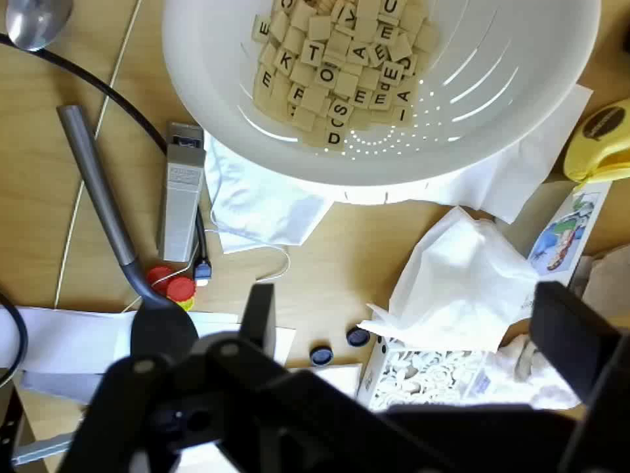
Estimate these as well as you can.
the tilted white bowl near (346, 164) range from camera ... 260 mm
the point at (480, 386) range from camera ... 691 mm
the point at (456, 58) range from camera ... 409 mm
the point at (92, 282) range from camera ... 523 mm
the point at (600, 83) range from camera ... 505 mm
